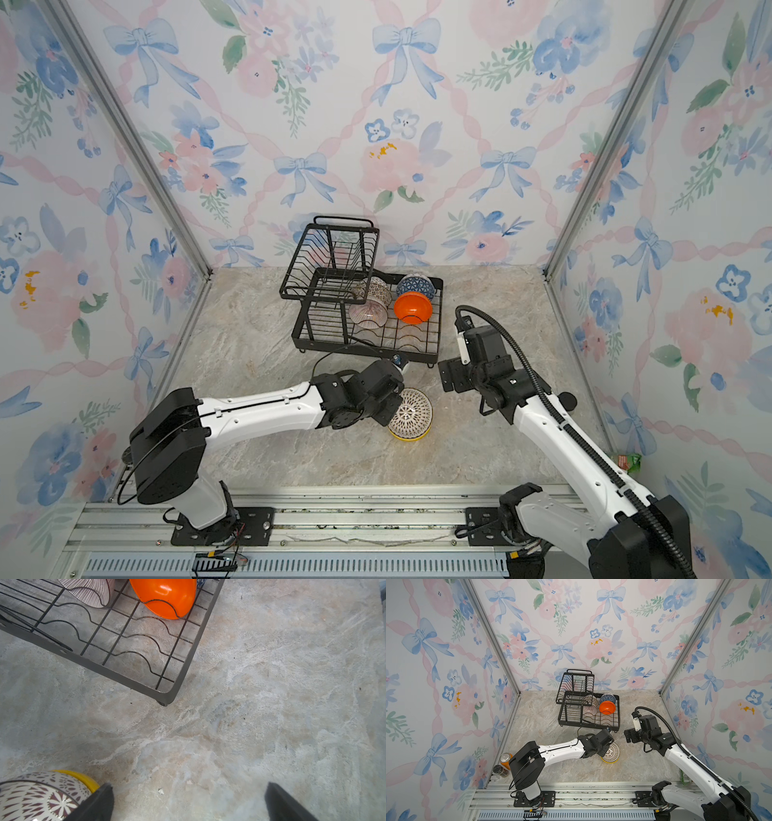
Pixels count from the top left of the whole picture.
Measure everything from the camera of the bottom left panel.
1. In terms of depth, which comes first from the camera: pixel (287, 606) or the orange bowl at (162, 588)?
The nearer one is the orange bowl at (162, 588).
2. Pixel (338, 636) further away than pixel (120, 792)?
yes
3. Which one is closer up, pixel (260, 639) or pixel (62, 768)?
Pixel (62, 768), it seems.
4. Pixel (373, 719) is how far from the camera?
29.1 cm from the camera.
